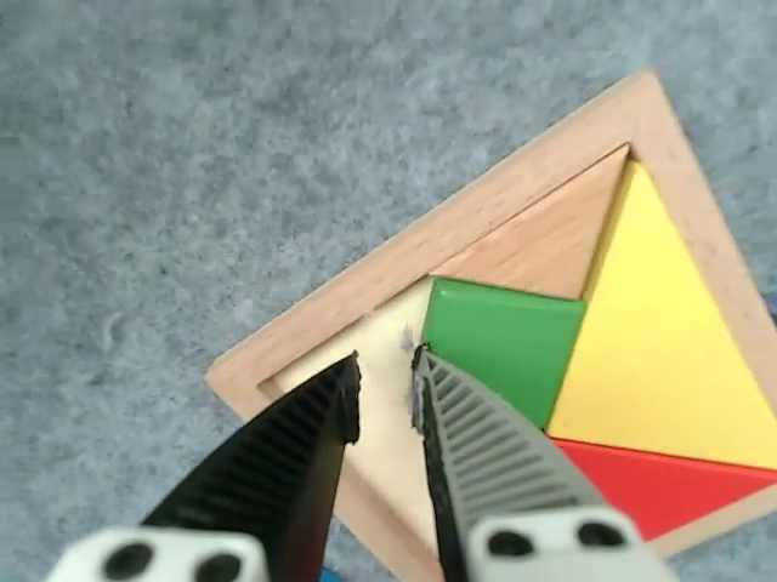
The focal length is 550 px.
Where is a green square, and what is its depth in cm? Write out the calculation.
Pixel: (504, 352)
Opposite edges: (423, 333), (566, 365)
Size in pixels = √((566 − 423)² + (365 − 333)²) = 147 px
Actual size ≈ 3.4 cm
Distance from the camera = focal length × actual size ÷ size in pixels = 550 × 3.4 ÷ 147 = 12.7 cm
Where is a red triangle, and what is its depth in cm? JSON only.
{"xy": [662, 486], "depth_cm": 14.1}
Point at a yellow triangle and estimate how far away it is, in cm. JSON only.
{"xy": [656, 341], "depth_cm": 12.7}
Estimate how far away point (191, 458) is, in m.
0.159
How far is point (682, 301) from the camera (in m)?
0.123
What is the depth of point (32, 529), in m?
0.172
